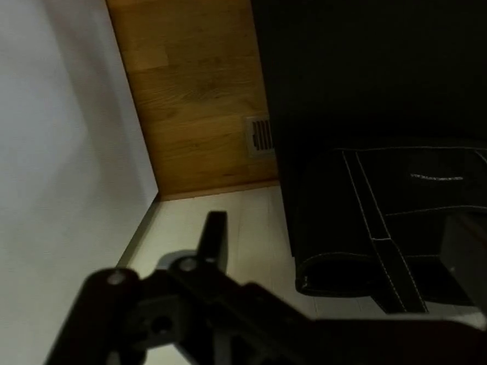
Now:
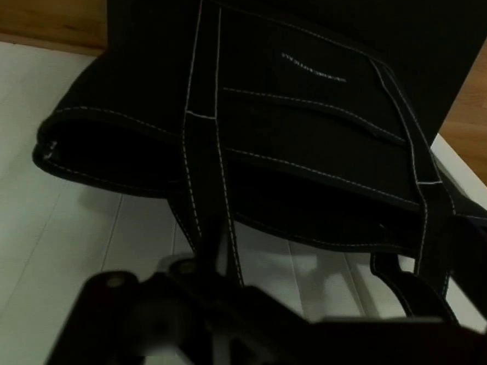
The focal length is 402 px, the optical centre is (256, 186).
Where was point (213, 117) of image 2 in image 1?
[389, 237]
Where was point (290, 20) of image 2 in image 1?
[404, 143]
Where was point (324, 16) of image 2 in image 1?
[427, 129]
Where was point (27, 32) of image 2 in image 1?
[200, 187]
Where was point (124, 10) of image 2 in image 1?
[289, 169]
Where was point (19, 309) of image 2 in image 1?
out of view
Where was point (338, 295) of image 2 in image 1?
out of view
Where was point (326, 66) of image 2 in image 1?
[444, 171]
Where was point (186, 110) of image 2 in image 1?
[371, 238]
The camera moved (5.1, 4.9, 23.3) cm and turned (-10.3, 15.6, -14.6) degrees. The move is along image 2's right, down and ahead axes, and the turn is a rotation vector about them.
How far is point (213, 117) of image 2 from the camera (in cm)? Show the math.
Match in image 1: (389, 237)
Lens distortion: small
Without the rotation = (389, 237) rotated by (10.3, -15.6, 14.6) degrees = (268, 181)
Shift in y = 181 - 117 = 64 px
Pixels from centre = 181 - 186 = -5 px
Depth = (focal length * move down - pixels from centre * move ahead) / shift = (402 * 4.9 - (-5) * 23.3) / 64 = (1969.8 - (-116.5)) / 64 = 2086.3 / 64 = 32.6 cm
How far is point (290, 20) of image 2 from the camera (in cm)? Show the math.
Match in image 1: (404, 143)
Lens distortion: small
Without the rotation = (404, 143) rotated by (10.3, -15.6, 14.6) degrees = (306, 98)
Shift in y = 98 - 20 = 78 px
Pixels from centre = 98 - 186 = -88 px
Depth = (focal length * move down - pixels from centre * move ahead) / shift = (402 * 4.9 - (-88) * 23.3) / 78 = (1969.8 - (-2050.4)) / 78 = 4020.2 / 78 = 51.5 cm
